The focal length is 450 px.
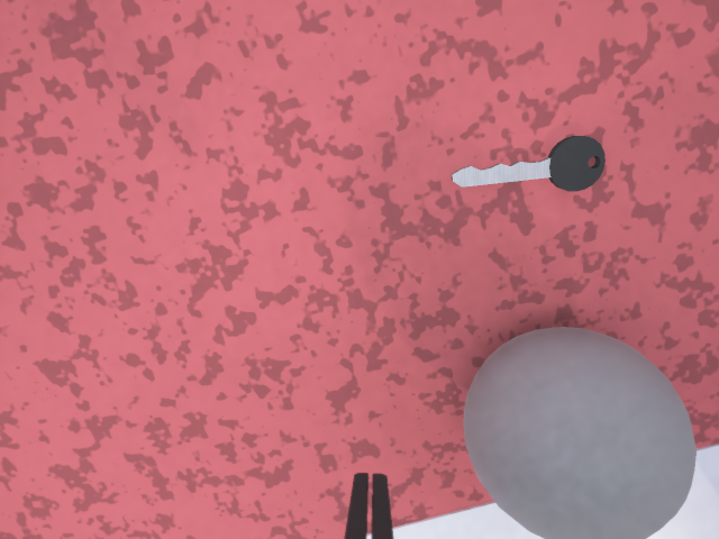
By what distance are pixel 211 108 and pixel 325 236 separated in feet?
0.185

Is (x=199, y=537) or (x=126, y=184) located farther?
(x=199, y=537)

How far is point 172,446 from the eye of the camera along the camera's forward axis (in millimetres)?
190

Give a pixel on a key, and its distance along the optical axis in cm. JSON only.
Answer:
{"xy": [556, 166], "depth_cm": 15.0}

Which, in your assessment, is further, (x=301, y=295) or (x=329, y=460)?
(x=329, y=460)

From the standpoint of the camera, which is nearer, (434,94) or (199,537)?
(434,94)

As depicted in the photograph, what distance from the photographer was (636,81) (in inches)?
5.68

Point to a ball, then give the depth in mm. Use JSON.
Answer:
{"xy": [579, 436], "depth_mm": 117}

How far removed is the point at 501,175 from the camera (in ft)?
0.496

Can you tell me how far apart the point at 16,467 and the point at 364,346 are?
16.2 centimetres

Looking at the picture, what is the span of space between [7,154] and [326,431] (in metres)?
0.155

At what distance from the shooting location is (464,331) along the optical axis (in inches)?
6.80

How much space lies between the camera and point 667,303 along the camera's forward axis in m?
0.168

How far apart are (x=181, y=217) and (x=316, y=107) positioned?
0.201 feet

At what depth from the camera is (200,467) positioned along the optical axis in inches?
7.63

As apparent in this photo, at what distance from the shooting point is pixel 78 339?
175mm

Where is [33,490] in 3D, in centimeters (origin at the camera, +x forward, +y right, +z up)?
(19.8, -14.4, -9.7)

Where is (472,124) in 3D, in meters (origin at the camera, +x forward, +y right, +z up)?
(0.149, 0.037, 0.048)

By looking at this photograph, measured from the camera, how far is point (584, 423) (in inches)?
4.60
